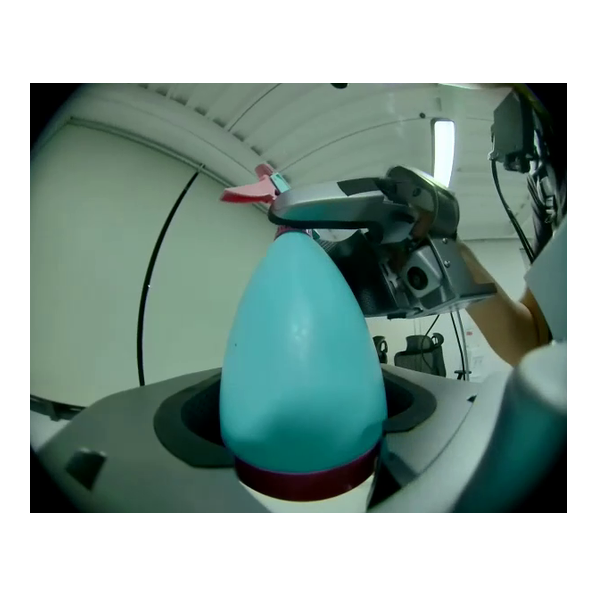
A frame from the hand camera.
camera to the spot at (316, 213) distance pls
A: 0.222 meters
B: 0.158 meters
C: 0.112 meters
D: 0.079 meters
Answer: D
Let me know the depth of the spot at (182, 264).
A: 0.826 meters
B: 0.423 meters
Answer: A
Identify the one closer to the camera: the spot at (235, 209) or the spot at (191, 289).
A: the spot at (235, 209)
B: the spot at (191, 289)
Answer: B
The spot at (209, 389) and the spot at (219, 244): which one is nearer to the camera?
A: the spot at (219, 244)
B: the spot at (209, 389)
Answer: B
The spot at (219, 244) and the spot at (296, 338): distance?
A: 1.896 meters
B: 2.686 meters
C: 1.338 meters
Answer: C
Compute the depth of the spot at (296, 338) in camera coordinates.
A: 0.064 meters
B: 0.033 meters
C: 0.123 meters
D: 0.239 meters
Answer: A
